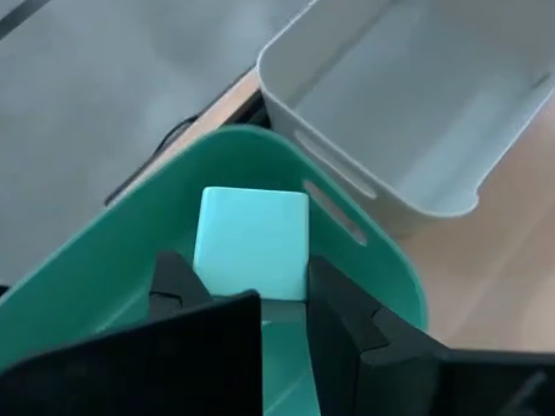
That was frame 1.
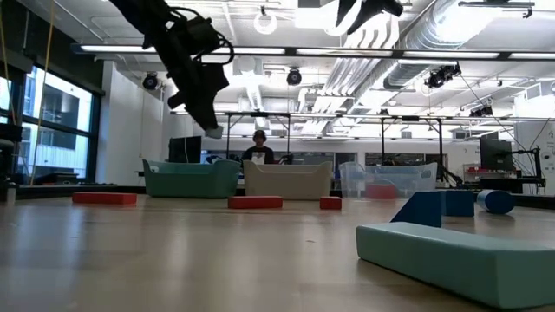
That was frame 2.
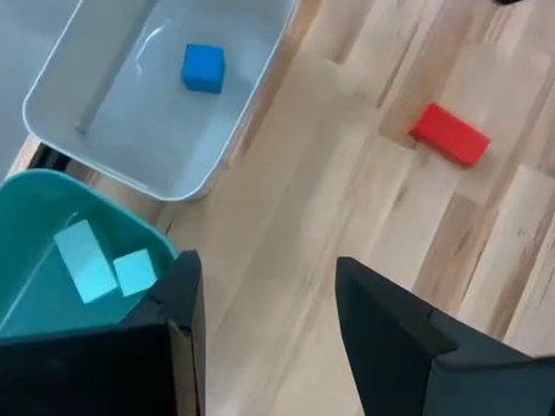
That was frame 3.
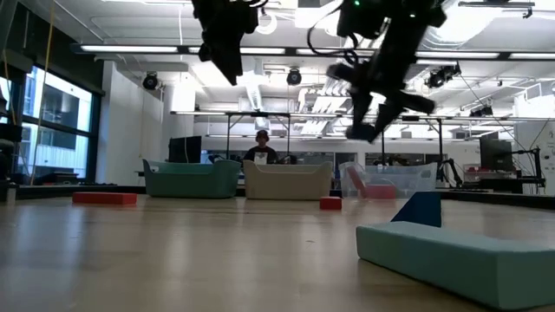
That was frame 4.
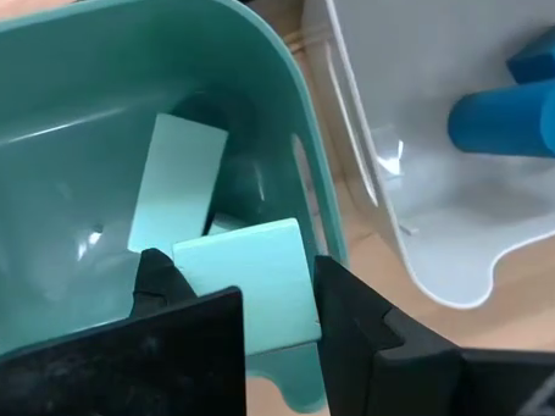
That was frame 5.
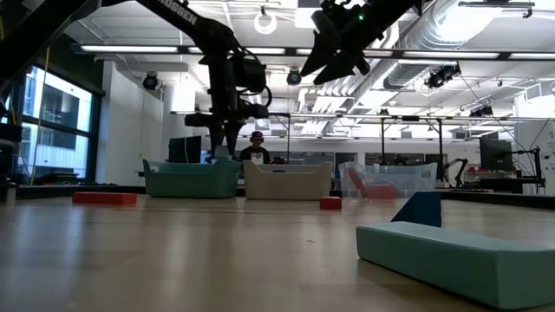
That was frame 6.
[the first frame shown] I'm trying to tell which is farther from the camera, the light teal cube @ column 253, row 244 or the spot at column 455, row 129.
The spot at column 455, row 129 is more distant.
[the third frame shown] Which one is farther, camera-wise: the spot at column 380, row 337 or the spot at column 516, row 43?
I think the spot at column 516, row 43.
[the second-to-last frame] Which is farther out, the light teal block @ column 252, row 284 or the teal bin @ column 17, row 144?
The teal bin is farther.
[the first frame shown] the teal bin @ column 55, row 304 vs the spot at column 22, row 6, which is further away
The spot at column 22, row 6 is further away.
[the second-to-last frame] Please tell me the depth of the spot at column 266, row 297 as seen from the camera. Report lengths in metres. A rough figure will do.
Close to 0.09m.
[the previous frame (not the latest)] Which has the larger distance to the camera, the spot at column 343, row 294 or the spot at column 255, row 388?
It would be the spot at column 255, row 388.
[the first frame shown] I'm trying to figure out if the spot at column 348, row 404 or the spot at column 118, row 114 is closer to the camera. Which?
The spot at column 348, row 404 is closer.
